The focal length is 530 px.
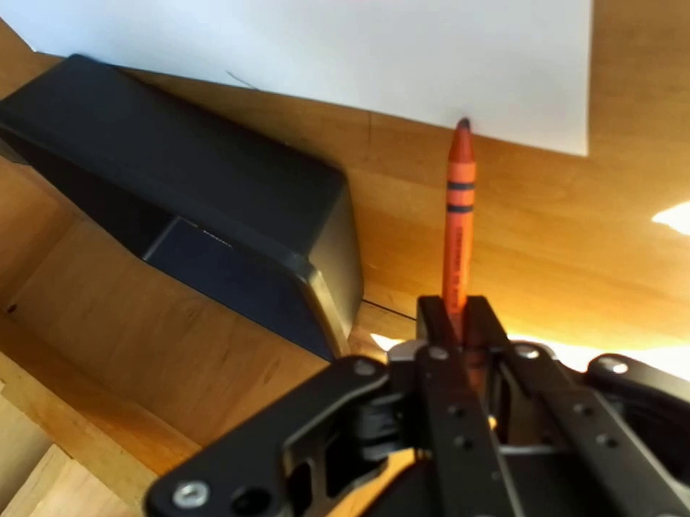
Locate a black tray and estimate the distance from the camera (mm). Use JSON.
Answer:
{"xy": [185, 157], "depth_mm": 211}

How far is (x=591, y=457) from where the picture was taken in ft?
0.271

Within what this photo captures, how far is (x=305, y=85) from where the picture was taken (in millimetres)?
178

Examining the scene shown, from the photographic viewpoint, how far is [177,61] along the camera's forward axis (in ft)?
0.691

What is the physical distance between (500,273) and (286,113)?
0.111 m

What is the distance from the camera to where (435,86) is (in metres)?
0.146

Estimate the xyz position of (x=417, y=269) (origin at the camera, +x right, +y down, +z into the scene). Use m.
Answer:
(0.037, 0.006, 0.269)

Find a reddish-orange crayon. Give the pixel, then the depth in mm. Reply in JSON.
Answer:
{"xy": [460, 237], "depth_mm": 149}

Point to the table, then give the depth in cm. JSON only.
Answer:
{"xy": [617, 273], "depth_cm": 17.9}

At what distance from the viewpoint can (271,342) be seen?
0.446m

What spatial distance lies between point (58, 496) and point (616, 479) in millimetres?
284

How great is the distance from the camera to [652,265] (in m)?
0.165

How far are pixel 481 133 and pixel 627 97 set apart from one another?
0.043 metres

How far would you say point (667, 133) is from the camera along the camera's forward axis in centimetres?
11.9

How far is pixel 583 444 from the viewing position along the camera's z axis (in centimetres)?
8.6

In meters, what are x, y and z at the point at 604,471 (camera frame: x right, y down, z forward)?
(0.039, 0.032, 0.078)

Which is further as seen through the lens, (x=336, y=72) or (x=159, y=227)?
(x=159, y=227)

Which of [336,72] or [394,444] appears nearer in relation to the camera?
[394,444]

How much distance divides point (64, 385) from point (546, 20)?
1.144 feet

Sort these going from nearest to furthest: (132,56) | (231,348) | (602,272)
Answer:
(602,272) < (132,56) < (231,348)
